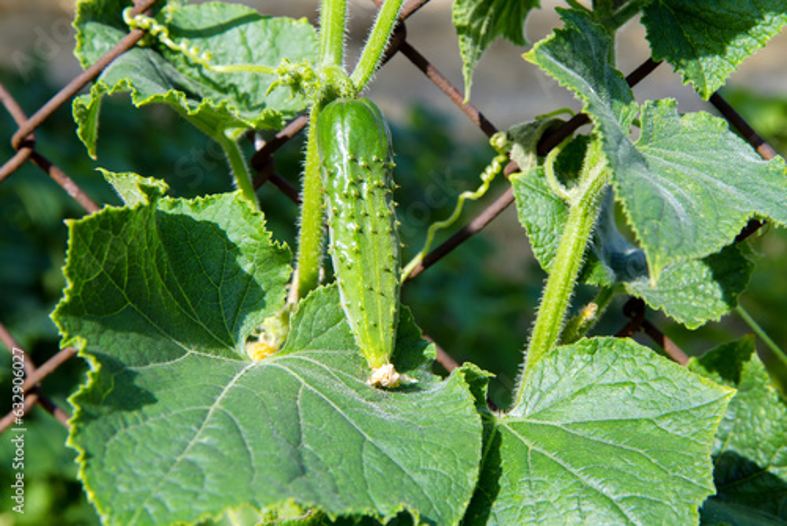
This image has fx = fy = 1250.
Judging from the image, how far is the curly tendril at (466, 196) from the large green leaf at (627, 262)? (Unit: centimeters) 6.2 centimetres
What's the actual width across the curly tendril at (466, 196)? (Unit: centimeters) 0.6 centimetres
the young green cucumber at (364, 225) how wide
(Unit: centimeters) 2.1 centimetres
